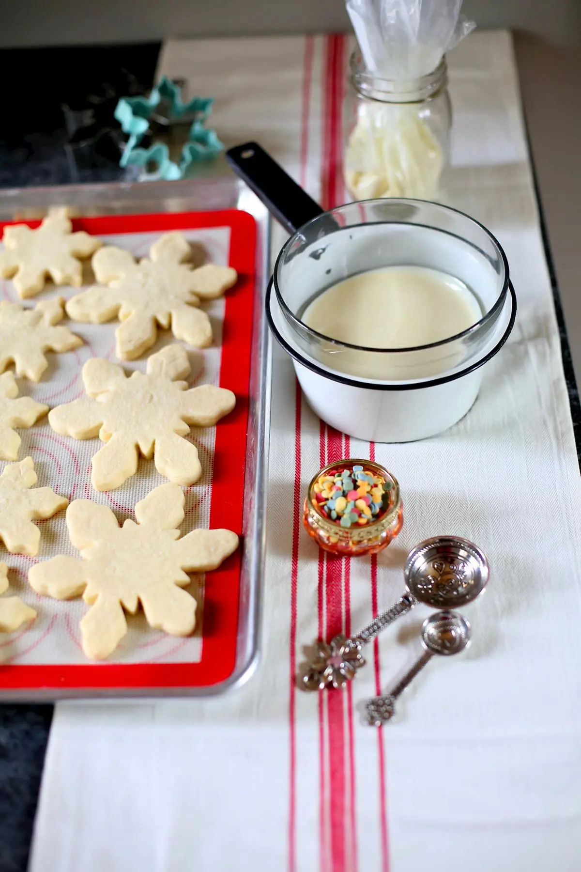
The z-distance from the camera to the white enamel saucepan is 82 cm.
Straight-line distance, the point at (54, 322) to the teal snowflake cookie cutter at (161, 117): 22 cm.
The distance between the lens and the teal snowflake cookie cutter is 99 cm.
